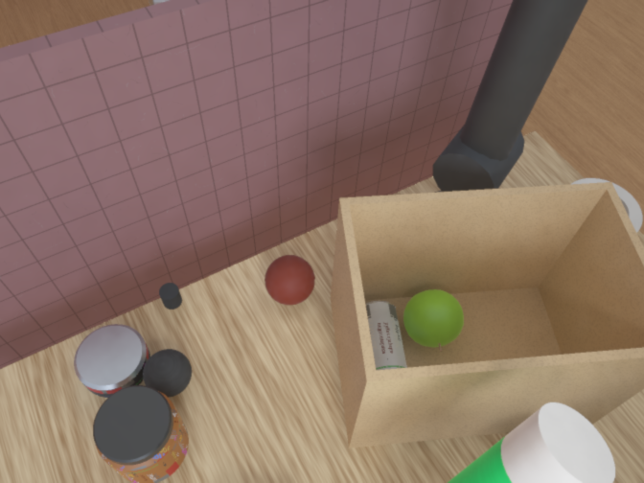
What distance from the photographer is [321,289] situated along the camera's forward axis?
2.597 feet

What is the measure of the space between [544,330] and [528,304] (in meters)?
0.04

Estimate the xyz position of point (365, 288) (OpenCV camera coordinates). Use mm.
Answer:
(57, 62, 754)

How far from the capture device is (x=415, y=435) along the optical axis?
2.158 feet

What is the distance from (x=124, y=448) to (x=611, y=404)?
1.712ft

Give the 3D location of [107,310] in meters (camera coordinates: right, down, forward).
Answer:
(-0.340, 0.110, 0.914)

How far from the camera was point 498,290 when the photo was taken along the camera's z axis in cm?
79.6

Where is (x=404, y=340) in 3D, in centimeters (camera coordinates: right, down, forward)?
(10.8, 13.0, 75.0)

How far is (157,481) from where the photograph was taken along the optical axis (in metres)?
0.64

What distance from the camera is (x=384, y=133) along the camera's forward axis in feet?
3.07

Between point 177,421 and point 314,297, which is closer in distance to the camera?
point 177,421

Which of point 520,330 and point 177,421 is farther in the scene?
point 520,330

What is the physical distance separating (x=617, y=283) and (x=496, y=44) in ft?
0.93

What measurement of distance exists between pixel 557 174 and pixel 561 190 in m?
0.33

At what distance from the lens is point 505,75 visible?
0.58 metres

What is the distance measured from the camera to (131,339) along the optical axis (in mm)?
704

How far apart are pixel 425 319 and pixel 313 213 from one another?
1.222 feet

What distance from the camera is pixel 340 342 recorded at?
68.7 cm

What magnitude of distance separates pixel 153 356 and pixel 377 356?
0.864 feet

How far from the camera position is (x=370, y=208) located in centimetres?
60.7
